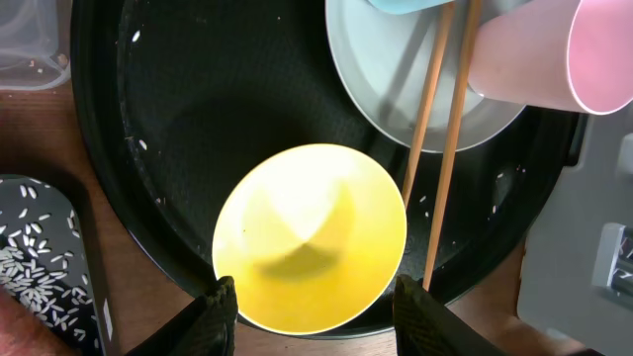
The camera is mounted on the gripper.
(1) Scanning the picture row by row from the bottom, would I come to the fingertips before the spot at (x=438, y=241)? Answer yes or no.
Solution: Yes
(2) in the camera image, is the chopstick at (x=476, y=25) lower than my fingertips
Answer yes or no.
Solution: No
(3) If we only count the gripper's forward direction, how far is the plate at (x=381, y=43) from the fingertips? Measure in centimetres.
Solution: 17.4 centimetres
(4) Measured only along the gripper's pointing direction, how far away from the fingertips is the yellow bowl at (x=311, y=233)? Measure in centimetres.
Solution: 12.7 centimetres
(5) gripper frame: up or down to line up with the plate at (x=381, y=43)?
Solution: Up
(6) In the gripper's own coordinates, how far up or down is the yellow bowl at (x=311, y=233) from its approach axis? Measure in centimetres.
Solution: 7.0 centimetres down
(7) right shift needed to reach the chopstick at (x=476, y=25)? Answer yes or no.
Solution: Yes
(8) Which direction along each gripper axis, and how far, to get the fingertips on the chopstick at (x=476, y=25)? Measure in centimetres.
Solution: 11.9 centimetres right, 7.1 centimetres up, 19.3 centimetres forward
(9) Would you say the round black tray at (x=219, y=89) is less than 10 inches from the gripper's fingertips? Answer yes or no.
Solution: Yes
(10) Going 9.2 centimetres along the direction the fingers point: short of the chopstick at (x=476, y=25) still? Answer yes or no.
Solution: Yes
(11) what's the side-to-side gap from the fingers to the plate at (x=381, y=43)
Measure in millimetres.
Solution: 45 millimetres right
